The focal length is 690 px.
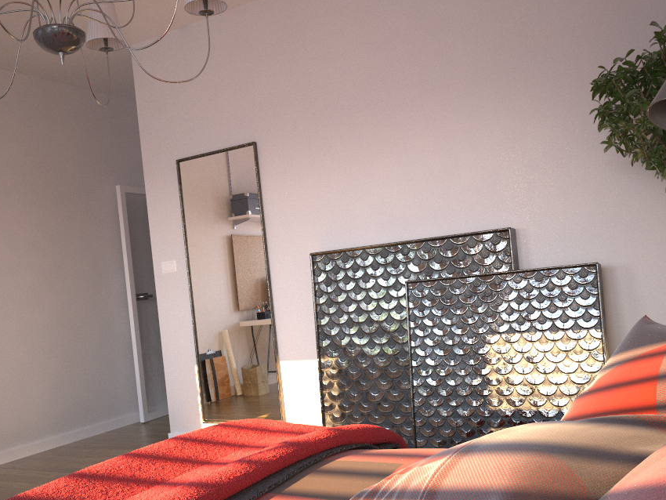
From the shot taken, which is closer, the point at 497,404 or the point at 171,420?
the point at 497,404

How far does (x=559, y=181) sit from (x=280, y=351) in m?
2.03

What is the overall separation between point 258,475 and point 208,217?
3.24 metres

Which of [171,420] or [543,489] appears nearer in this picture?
[543,489]

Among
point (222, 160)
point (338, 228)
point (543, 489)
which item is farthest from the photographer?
point (222, 160)

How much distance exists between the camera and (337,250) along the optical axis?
418 centimetres

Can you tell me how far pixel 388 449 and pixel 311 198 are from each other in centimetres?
250

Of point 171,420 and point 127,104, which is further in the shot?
point 127,104

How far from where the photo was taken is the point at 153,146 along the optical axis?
502 cm

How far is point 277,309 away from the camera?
178 inches

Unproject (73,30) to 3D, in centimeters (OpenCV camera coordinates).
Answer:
(-87, -73, 234)

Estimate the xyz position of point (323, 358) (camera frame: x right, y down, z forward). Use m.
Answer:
(-0.06, 0.66, 4.21)

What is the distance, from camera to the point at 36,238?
17.7ft

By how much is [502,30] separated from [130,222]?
3.67m

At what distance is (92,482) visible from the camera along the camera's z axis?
1685mm

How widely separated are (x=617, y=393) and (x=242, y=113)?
363 centimetres

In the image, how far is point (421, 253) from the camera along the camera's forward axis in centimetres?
392

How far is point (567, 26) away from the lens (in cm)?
361

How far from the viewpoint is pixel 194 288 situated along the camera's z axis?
190 inches

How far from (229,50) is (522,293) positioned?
2.53 m

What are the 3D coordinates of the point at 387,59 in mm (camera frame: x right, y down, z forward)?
(317, -1107, 4104)

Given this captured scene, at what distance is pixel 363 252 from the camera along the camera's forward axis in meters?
4.11

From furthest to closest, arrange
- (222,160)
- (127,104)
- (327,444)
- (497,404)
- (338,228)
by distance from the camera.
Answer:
1. (127,104)
2. (222,160)
3. (338,228)
4. (497,404)
5. (327,444)
